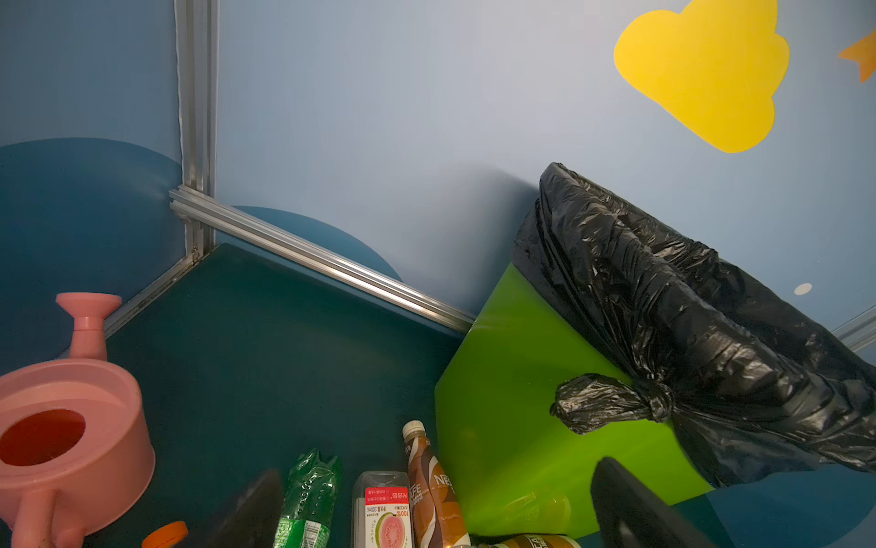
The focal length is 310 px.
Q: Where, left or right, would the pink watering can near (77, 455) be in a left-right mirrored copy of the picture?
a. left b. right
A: b. right
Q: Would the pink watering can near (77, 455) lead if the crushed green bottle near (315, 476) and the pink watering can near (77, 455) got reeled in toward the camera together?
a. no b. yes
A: b. yes
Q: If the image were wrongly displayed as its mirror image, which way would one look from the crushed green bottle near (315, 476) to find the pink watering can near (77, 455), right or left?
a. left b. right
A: b. right
